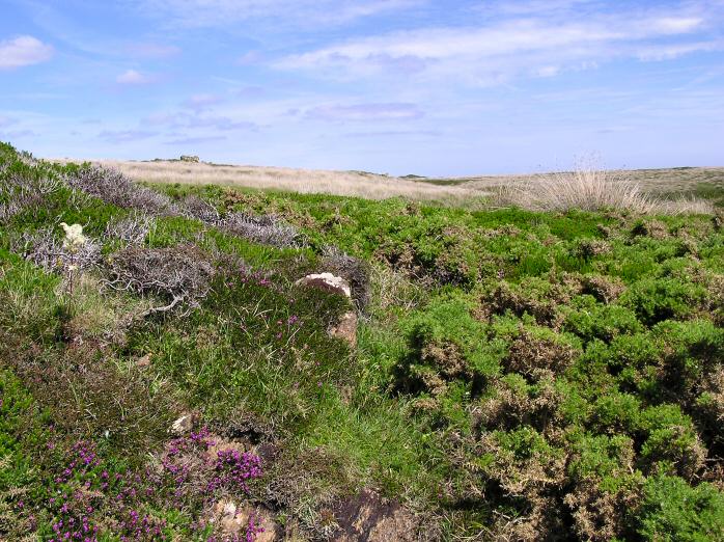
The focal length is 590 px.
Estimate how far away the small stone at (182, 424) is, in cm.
431.6
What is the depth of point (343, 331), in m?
6.09
